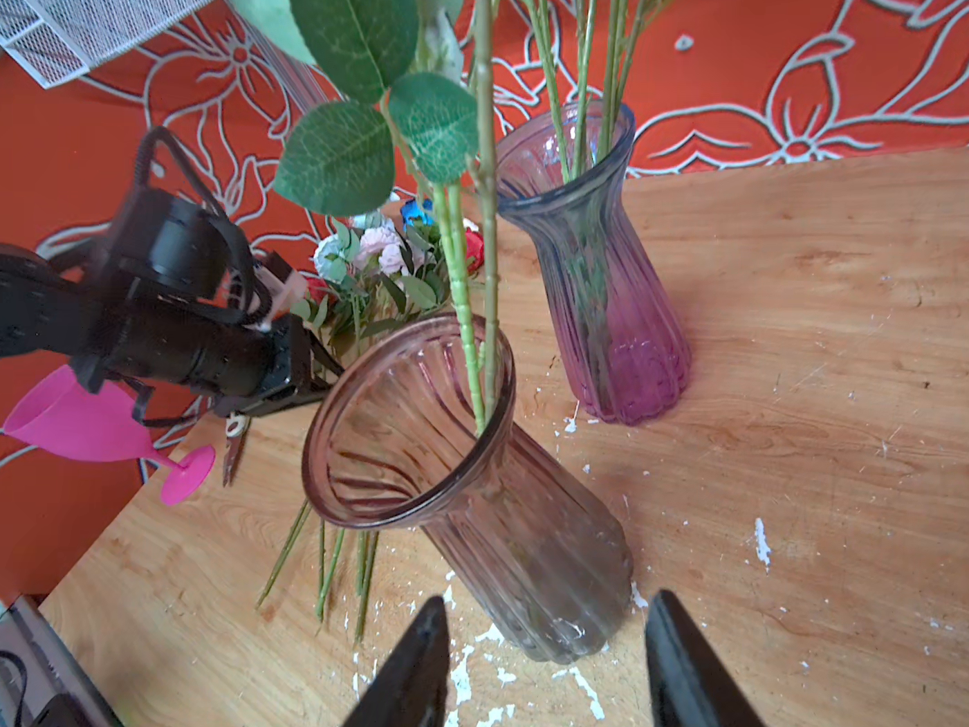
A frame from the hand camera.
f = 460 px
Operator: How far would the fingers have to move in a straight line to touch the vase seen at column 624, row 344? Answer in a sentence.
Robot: Measured at the fingertips, my distance to the vase seen at column 624, row 344 is 26.6 cm.
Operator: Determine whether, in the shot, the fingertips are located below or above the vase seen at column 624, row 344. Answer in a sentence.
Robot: In the shot, the fingertips are below the vase seen at column 624, row 344.
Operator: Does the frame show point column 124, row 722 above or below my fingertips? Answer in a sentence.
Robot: In the frame, point column 124, row 722 is below the fingertips.
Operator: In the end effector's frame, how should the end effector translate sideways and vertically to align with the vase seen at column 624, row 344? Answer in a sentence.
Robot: The in-plane displacement from the gripper axis to the vase seen at column 624, row 344 amounts to 5.1 cm right and 6.2 cm down.
